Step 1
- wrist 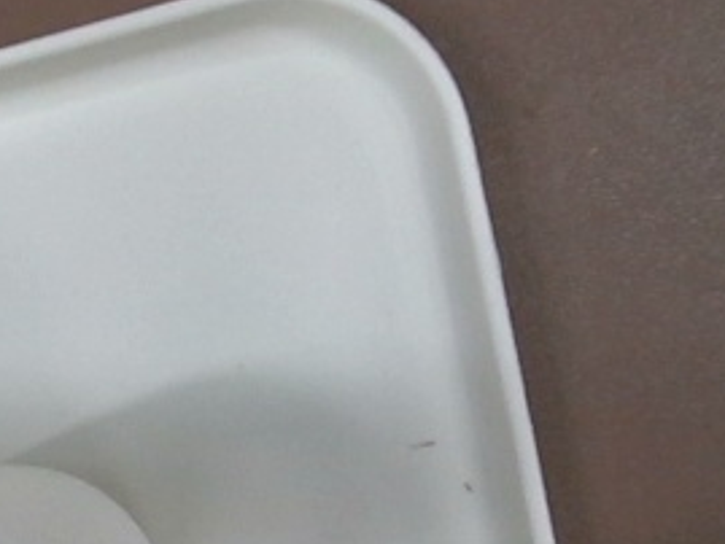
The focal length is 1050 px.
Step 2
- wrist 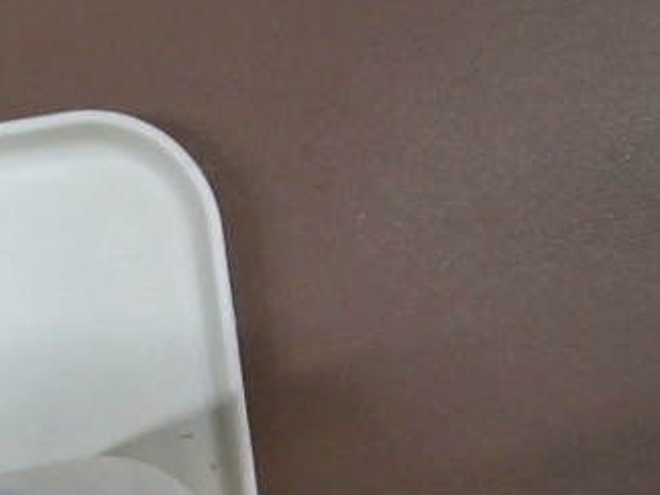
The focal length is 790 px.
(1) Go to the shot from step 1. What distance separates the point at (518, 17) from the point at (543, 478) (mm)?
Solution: 82 millimetres
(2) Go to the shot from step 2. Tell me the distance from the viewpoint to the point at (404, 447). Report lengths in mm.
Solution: 200 millimetres
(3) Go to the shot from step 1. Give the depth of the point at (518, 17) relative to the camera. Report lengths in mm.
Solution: 194 millimetres
